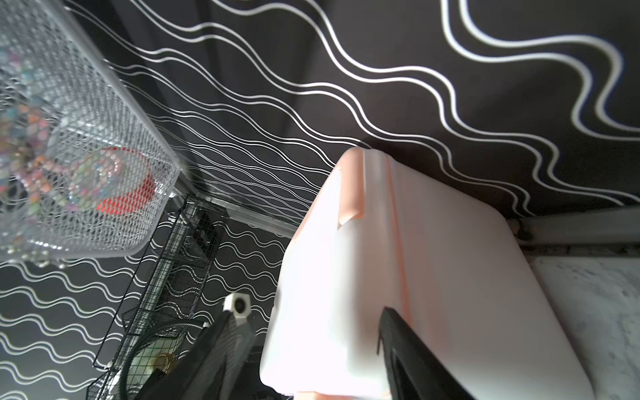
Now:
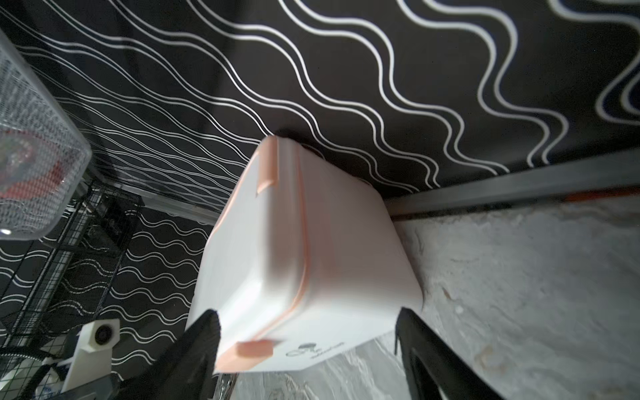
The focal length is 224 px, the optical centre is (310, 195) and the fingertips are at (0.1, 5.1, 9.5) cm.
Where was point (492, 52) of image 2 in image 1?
out of view
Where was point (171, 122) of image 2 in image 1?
[252, 129]
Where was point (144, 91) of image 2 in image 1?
[226, 94]
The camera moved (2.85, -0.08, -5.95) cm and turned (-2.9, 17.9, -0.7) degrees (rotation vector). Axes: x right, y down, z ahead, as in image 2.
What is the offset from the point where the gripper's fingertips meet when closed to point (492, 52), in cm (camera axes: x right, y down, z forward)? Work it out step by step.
Same point in image 1: out of view, so can't triangulate
Depth by eye ≈ 11.7 cm
Right of the camera ≈ 9.6 cm
Down from the camera ≈ -7.0 cm
Offset = (right, down, depth) − fingertips = (9.6, -7.0, 11.7) − (0.1, 5.1, 9.5) = (9.5, -12.1, 2.2) cm
Is that point where the fingertips would close? no
